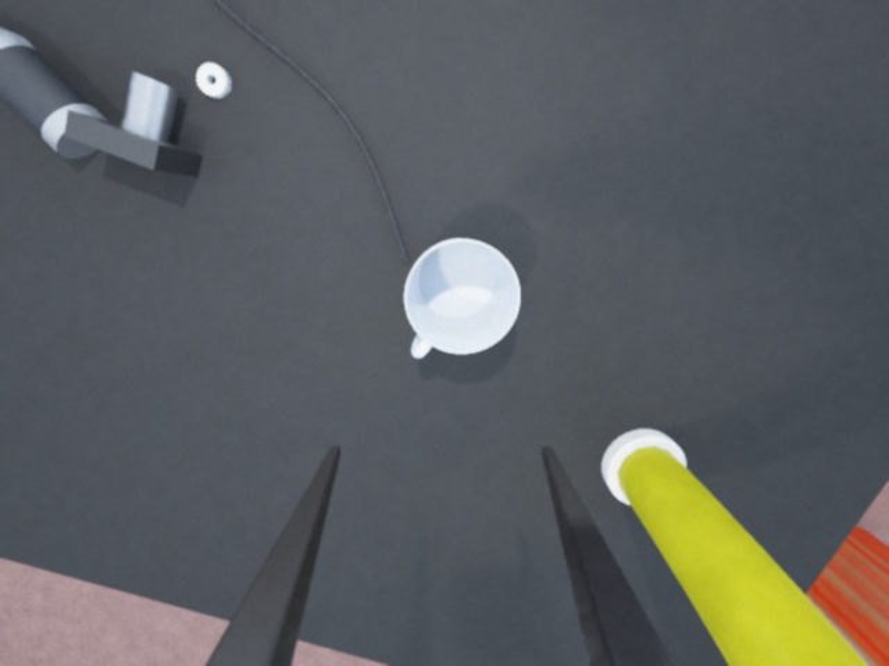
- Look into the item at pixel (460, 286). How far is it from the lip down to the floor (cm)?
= 10.0
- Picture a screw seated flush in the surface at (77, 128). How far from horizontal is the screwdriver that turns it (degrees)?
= 90
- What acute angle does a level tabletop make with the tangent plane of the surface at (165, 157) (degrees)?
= 90
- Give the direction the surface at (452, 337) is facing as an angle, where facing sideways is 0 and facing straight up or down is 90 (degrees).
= 3
